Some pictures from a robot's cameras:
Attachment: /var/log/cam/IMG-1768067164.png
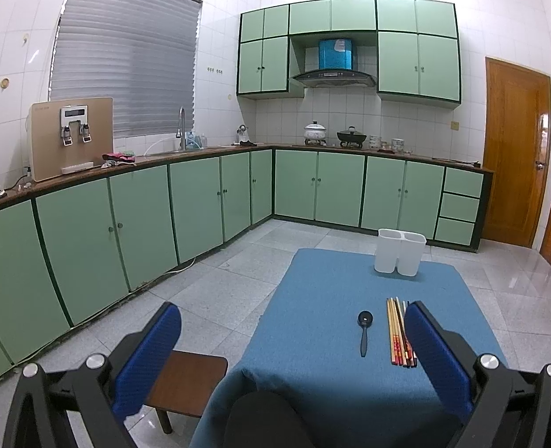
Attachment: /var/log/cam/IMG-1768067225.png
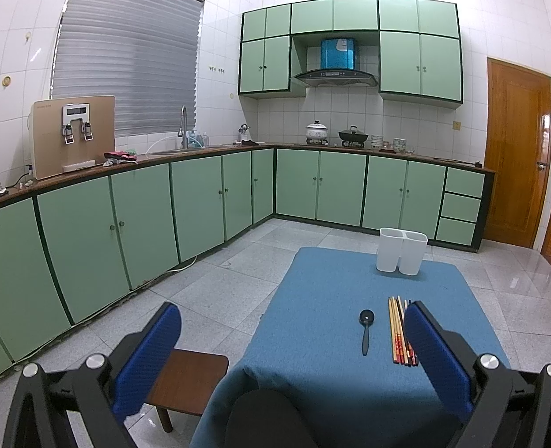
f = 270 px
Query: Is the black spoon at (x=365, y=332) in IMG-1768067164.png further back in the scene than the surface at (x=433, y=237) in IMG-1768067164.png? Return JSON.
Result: {"answer": false}
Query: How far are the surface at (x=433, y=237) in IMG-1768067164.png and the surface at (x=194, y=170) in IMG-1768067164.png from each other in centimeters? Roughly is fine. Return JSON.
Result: {"answer_cm": 210}
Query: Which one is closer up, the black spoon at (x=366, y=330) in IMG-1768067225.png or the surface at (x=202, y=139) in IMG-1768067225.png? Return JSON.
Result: {"answer": "black spoon at (x=366, y=330) in IMG-1768067225.png"}
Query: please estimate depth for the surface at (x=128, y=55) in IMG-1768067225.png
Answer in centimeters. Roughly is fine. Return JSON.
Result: {"answer_cm": 154}
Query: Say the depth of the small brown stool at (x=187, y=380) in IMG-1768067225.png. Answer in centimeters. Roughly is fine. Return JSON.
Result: {"answer_cm": 69}
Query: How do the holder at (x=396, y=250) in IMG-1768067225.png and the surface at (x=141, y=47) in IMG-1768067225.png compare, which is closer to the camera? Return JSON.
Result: {"answer": "holder at (x=396, y=250) in IMG-1768067225.png"}
